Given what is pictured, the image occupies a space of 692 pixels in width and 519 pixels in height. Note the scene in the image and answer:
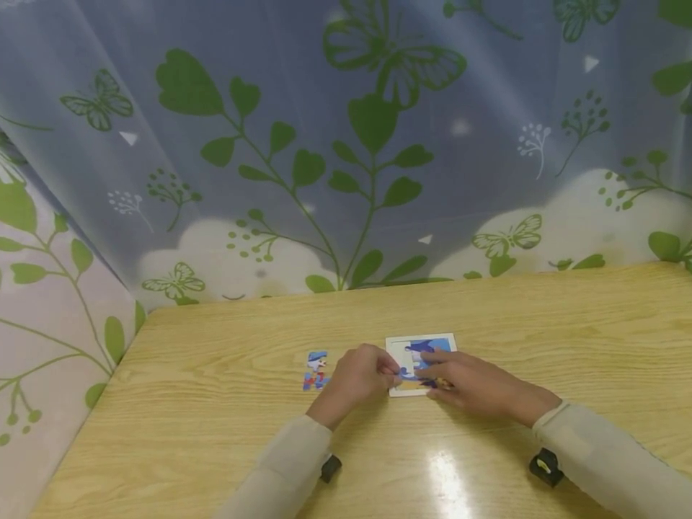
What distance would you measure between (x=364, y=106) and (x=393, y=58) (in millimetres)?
69

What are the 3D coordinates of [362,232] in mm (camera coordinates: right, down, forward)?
(28, -49, 605)

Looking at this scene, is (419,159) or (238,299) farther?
(238,299)

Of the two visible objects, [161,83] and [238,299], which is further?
[238,299]

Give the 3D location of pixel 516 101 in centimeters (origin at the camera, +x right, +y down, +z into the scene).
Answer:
(21.9, -22.6, 45.9)

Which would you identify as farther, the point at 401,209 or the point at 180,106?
the point at 401,209

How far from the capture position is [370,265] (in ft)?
2.16

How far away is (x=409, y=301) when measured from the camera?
0.65 m

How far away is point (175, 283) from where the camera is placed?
2.299ft

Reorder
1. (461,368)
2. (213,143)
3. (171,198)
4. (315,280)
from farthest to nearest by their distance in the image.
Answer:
(315,280) → (171,198) → (213,143) → (461,368)

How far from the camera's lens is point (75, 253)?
1.979 feet

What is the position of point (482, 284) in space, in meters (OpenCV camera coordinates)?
(0.248, 0.050, 0.649)

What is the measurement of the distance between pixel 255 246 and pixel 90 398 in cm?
36.3

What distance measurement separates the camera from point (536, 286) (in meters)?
0.62

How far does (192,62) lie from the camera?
1.431 ft

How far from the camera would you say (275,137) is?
1.631 ft

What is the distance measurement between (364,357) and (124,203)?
45.4cm

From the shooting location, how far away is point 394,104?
1.510 feet

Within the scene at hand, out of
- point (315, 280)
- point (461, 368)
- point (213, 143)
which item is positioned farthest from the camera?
point (315, 280)

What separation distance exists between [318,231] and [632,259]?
0.56 metres

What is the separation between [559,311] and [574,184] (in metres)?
0.22

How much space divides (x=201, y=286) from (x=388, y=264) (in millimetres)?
358

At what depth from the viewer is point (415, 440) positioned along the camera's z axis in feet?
1.51
